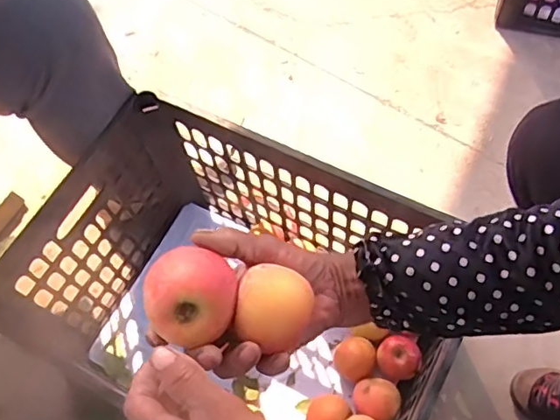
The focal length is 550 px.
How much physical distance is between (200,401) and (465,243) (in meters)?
0.220

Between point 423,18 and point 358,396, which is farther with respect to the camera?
point 423,18

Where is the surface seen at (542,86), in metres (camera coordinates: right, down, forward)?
(0.443, -0.208, 0.934)

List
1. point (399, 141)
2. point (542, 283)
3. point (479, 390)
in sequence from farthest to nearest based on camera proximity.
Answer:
point (399, 141) > point (479, 390) > point (542, 283)

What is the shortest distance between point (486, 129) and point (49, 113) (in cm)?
66.0

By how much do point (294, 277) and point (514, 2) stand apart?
0.806 metres

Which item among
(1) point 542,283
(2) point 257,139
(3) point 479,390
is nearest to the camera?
(1) point 542,283

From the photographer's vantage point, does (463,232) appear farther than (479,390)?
No

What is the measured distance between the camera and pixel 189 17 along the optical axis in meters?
1.092

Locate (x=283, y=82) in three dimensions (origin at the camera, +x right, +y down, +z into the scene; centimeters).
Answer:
(0.7, -22.5, 99.5)

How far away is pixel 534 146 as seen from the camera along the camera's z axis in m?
0.493

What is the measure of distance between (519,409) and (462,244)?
45.7 centimetres

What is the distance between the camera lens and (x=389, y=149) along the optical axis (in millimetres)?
924

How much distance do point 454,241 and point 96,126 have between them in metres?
0.429

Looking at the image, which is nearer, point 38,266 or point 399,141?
point 38,266

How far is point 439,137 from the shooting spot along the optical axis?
92.3 centimetres

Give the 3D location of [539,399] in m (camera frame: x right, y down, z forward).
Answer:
(0.346, 0.253, 0.721)

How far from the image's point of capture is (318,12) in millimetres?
1046

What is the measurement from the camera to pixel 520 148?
0.504m

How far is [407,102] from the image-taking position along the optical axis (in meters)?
0.954

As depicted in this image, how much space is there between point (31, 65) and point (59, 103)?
0.174ft

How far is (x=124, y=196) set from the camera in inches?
30.15

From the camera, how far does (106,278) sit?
2.591 ft
